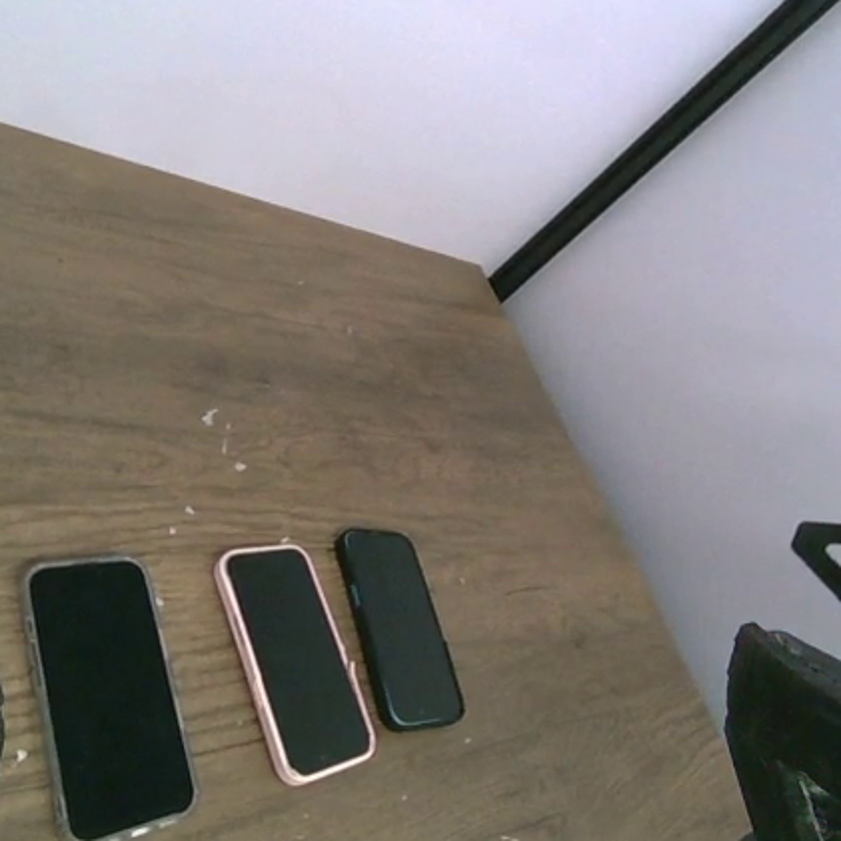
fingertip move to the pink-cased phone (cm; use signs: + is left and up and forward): [5, -31, 27]
